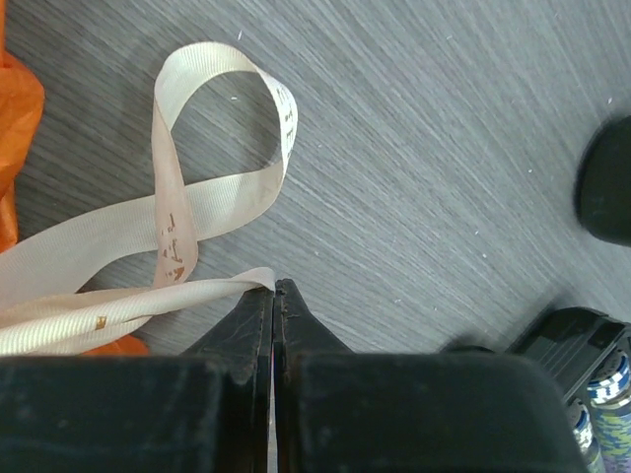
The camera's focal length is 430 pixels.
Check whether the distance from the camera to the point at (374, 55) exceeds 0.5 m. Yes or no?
no
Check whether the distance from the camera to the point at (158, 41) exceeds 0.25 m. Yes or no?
no
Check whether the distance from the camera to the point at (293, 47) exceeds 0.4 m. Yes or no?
no
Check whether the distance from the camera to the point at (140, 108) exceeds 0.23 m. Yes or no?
no
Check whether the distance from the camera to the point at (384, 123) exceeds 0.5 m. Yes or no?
no
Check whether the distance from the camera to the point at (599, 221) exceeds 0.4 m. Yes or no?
no
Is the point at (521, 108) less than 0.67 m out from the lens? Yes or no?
yes
